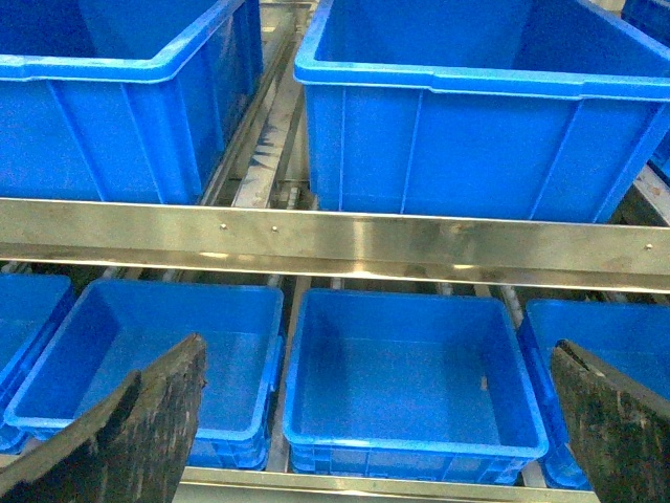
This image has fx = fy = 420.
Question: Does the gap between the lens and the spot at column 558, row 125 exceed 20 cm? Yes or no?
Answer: Yes

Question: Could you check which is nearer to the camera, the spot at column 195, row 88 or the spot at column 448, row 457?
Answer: The spot at column 195, row 88

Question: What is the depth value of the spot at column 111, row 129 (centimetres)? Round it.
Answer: 40 cm

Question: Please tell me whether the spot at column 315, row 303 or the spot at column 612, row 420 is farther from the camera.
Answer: The spot at column 315, row 303

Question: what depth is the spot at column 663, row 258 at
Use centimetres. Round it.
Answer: 40 cm

